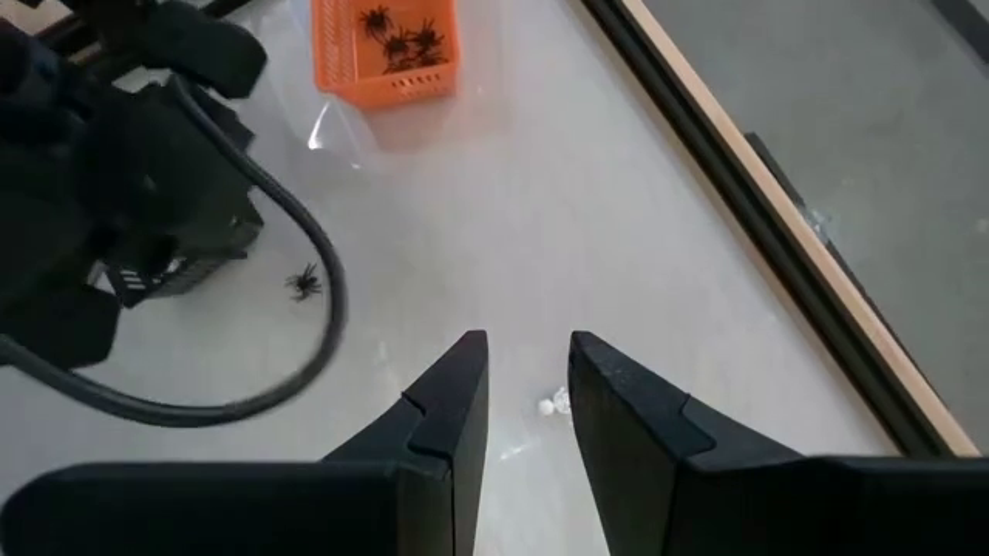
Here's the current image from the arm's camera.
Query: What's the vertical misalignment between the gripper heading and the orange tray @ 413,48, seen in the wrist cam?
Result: Just 3.5 inches up.
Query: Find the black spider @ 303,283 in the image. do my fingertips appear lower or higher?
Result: The fingertips are lower in the image.
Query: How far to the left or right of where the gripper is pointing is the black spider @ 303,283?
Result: 6.5 inches left.
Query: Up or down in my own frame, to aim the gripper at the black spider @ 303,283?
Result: Move the gripper down.
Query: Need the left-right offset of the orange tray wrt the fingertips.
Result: About 3.1 inches left, I think.
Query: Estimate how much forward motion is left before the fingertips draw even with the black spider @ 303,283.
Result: Approximately 11.6 inches.
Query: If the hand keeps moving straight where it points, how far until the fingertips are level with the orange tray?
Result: Approximately 15.2 inches.
